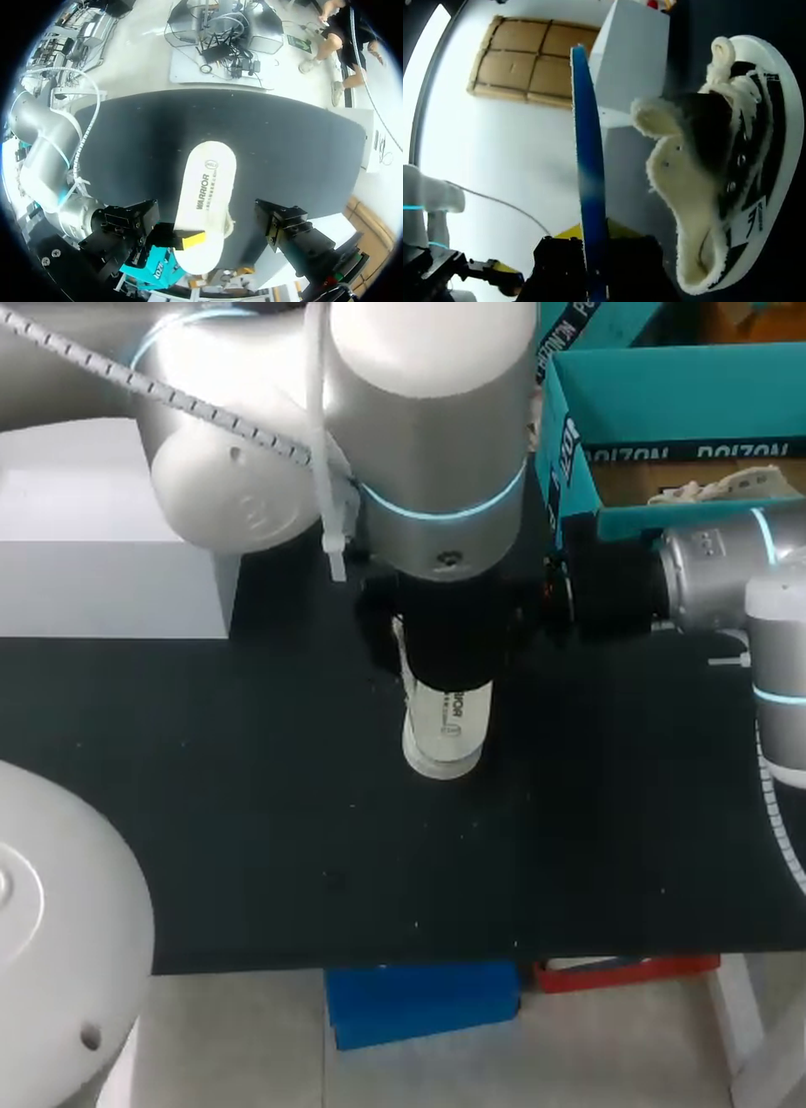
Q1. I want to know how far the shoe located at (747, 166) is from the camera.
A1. 9 centimetres

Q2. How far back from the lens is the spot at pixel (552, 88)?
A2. 136 centimetres

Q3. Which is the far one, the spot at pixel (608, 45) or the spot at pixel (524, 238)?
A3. The spot at pixel (524, 238)

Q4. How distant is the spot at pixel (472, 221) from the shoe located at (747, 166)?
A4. 197 centimetres

